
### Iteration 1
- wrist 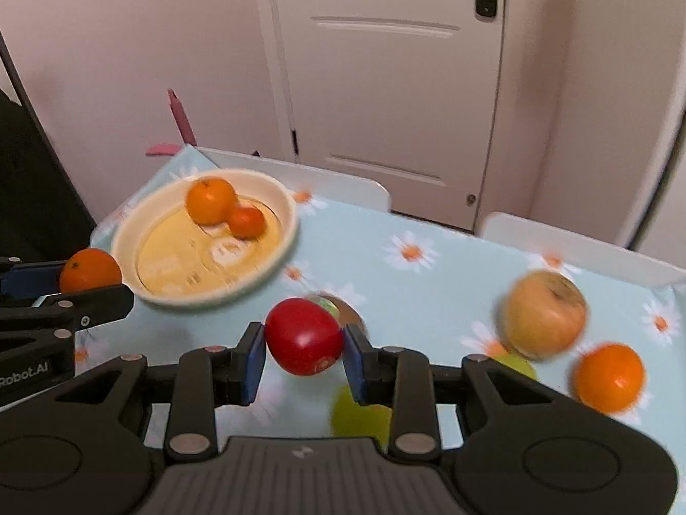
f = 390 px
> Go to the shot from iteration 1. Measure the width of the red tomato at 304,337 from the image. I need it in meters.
0.026

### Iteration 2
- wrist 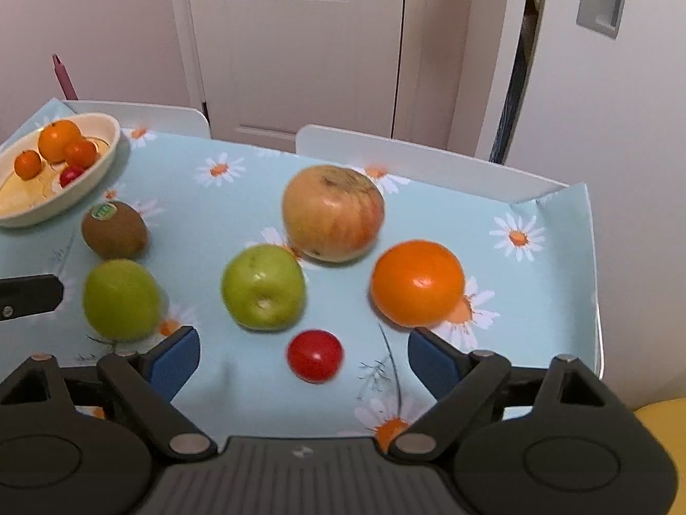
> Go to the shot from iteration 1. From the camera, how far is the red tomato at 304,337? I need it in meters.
0.130
